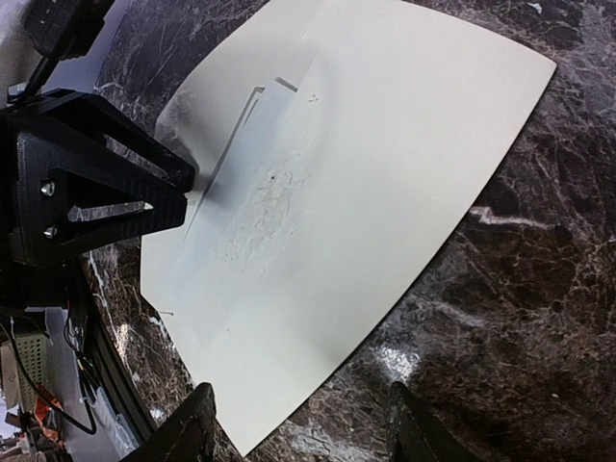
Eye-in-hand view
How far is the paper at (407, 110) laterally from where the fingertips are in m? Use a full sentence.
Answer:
Taken left-right from the claw, the paper at (407, 110) is located 0.038 meters to the right.
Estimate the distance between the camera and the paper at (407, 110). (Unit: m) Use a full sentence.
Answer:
From where the picture was taken, the paper at (407, 110) is about 0.108 meters away.
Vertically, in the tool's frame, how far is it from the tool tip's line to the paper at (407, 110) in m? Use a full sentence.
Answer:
To line the gripper up with the paper at (407, 110) in its own frame, it must move 0.080 meters up.
